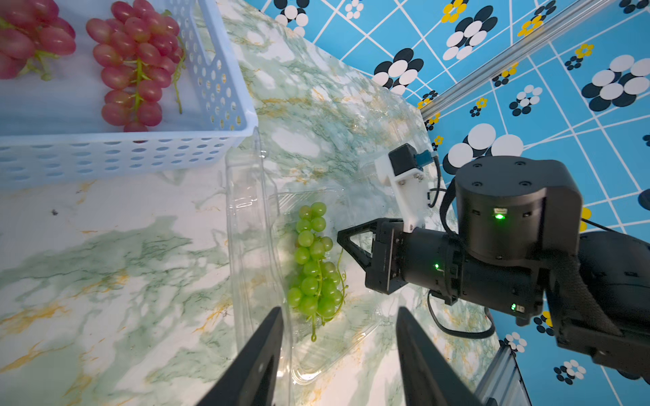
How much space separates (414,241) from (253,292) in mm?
179

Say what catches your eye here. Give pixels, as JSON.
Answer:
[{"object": "clear container", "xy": [246, 211]}]

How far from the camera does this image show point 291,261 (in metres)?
0.288

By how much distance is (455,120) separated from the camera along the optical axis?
80.6 cm

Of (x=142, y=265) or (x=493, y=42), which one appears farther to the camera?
(x=493, y=42)

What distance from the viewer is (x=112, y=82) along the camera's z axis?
20.3 cm

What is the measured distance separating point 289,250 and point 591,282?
0.898ft

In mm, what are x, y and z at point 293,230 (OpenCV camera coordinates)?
(-58, 50, 305)

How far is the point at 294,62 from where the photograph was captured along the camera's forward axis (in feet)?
1.404

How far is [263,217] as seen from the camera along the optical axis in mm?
283

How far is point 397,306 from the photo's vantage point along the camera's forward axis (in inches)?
15.50

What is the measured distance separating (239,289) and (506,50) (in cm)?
89.6

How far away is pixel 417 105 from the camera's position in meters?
0.837

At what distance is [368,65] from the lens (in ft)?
2.026

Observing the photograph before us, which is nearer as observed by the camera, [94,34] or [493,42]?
[94,34]

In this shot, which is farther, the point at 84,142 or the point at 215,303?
the point at 215,303

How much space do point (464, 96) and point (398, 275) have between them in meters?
0.770

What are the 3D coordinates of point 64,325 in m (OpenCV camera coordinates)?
(-0.189, 0.088, 0.158)
